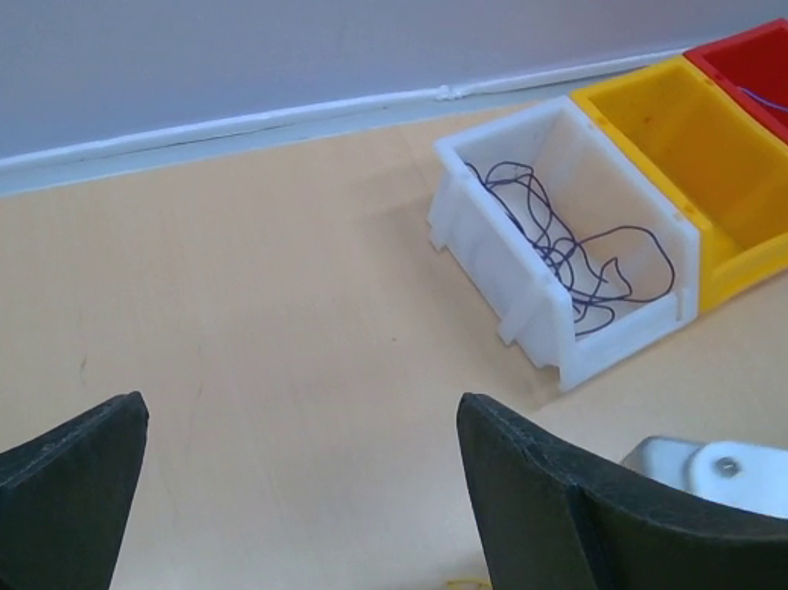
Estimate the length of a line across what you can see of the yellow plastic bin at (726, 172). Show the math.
Actual size ≈ 18.0 cm
Opposite edges: (652, 67), (774, 272)
Apparent size = √((774 - 652)² + (272 - 67)²) = 239 px
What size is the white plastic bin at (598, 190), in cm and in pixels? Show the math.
Actual size ≈ 18.4 cm
Opposite edges: (484, 125), (643, 345)
Apparent size = √((643 - 484)² + (345 - 125)²) = 271 px
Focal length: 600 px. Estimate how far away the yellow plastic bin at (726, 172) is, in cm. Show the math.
Distance = focal length × actual size / apparent size = 600 × 18.0 / 239 = 45.2 cm
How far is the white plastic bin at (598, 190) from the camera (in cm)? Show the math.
Distance = focal length × actual size / apparent size = 600 × 18.4 / 271 = 40.7 cm
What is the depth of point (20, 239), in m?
0.43
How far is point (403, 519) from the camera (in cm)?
36.2
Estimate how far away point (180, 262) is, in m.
0.43
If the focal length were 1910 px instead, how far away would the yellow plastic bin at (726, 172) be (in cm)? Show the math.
Distance = focal length × actual size / apparent size = 1910 × 18.0 / 239 = 143.8 cm
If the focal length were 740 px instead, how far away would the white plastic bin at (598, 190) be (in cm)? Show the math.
Distance = focal length × actual size / apparent size = 740 × 18.4 / 271 = 50.2 cm
